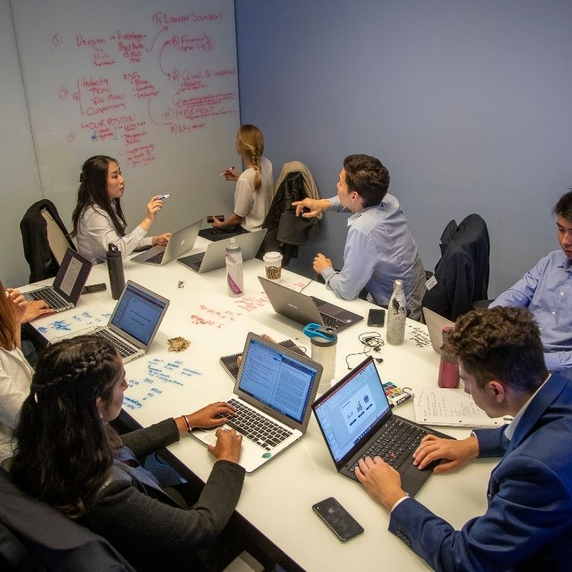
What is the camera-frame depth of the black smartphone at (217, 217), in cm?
423.4
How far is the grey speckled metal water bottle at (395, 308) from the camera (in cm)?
215.8
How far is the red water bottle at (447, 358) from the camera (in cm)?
190.3
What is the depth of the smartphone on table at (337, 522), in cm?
138.7
